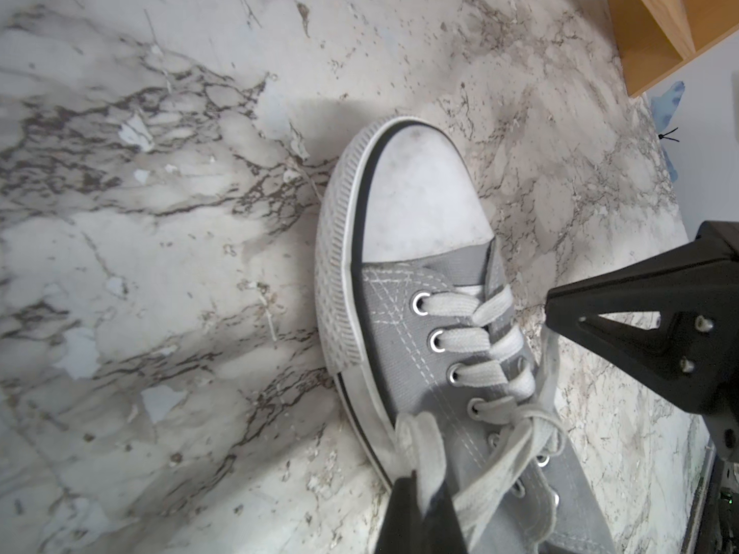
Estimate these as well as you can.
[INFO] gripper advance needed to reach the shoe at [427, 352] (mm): 45
